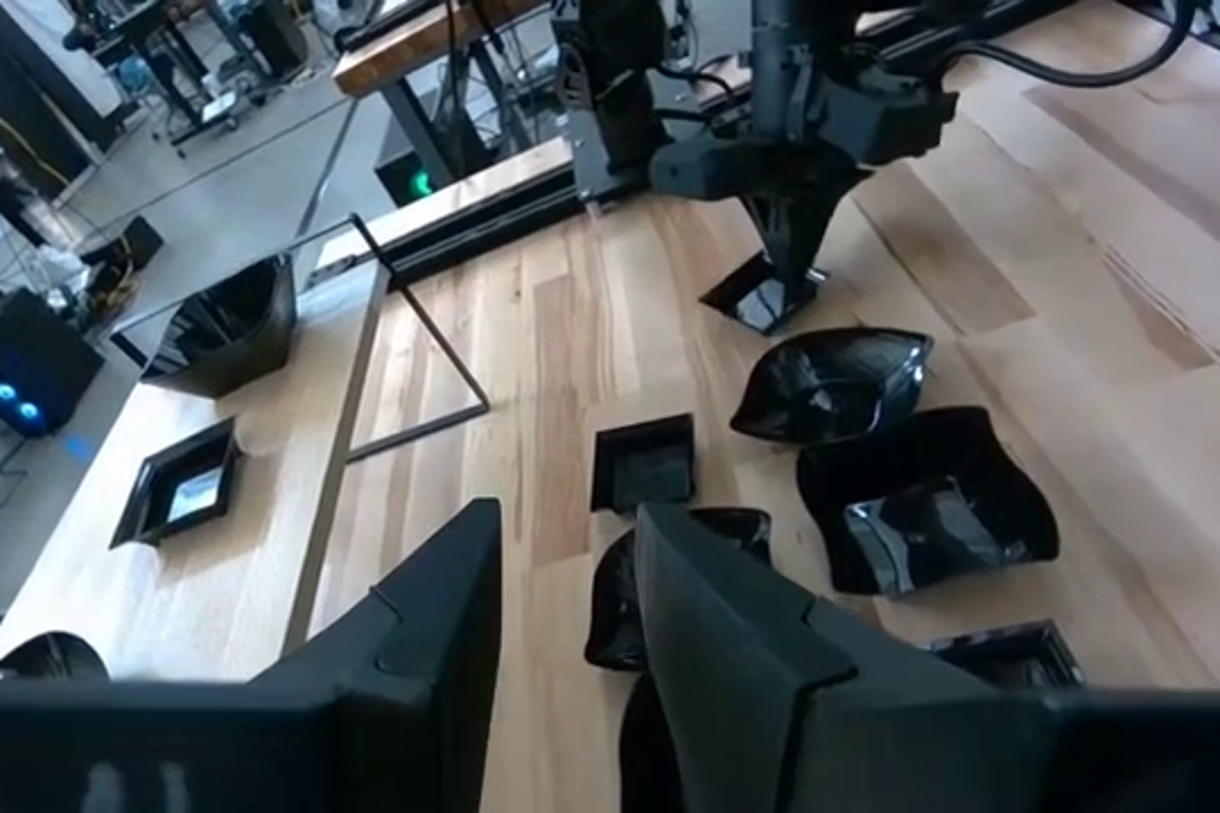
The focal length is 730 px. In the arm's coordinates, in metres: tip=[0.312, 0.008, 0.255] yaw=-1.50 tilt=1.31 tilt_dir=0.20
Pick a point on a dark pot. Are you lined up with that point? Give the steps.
Dark pot: at (927, 506)
Where the gripper would land if lowered straight down: below the picture
Error right in the picture ≈ 0.102 m
Error up in the picture ≈ 0.189 m
Picture right, in the arm's axes = (cos(yaw), sin(yaw)) = (cos(-1.50), sin(-1.50)) = (0.071, -0.997)
Picture up, in the arm's axes = (-sin(yaw), cos(yaw)) = (0.997, 0.071)
Move = error right * picture right + error up * picture up = 0.102 * (0.071, -0.997) + 0.189 * (0.997, 0.071) = (0.196, -0.088) m
New position = tip + move = (0.312, 0.008) + (0.196, -0.088) = (0.508, -0.080) m
Length of the move = sqrt(0.196^2 + (-0.088)^2) = 0.215 m
Lined up (within 0.02 m)? 0.215 >= 0.02, so no
